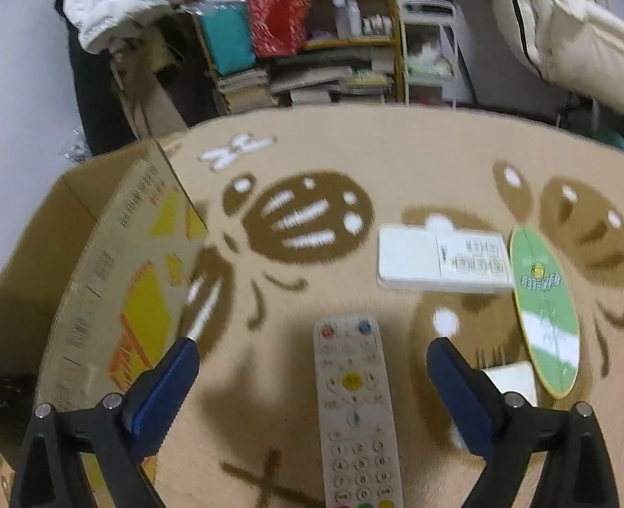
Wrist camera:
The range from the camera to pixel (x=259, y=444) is 15.1 cm.
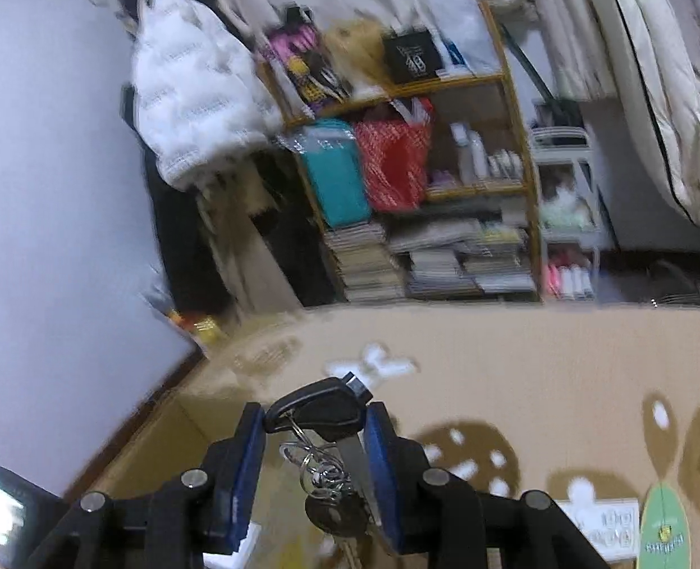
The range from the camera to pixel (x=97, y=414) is 91.0 cm.
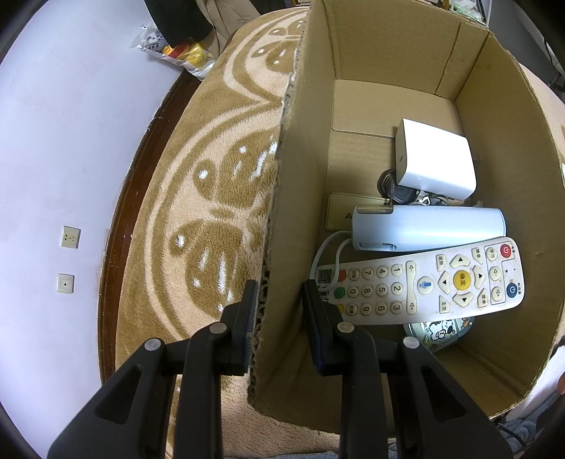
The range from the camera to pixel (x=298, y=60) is 7.0 cm.
